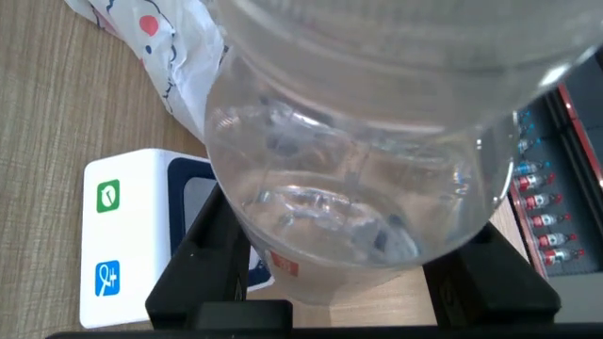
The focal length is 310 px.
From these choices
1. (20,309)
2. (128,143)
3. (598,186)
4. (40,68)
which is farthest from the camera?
(598,186)

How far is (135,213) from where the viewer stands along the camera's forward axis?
0.551 ft

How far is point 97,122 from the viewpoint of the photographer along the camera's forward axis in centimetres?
20.5

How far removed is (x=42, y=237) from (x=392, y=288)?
1.396 feet

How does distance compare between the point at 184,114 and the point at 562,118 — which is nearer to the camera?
the point at 184,114

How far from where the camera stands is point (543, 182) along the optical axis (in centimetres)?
130.5

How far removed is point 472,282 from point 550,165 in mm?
1602

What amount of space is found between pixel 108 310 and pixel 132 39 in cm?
17.9

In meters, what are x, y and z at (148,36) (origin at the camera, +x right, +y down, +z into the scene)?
(-0.105, -0.089, 0.205)

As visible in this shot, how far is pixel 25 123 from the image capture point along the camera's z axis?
16.5 centimetres

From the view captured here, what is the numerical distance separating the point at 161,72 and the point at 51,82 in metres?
0.06

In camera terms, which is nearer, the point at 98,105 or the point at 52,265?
the point at 52,265

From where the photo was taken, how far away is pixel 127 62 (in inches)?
9.46

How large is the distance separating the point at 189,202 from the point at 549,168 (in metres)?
1.59

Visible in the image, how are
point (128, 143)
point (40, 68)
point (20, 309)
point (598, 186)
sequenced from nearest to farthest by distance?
point (20, 309)
point (40, 68)
point (128, 143)
point (598, 186)

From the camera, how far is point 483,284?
7.3cm

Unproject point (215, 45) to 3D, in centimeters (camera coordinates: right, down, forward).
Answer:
(-6.0, -8.3, 20.9)

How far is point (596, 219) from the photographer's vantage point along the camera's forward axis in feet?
4.08

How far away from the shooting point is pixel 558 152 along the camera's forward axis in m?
1.30

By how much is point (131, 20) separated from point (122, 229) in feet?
0.46

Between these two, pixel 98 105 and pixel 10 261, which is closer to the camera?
pixel 10 261

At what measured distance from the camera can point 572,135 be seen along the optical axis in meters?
1.27

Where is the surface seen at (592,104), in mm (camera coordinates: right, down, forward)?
(1223, -258, 1280)
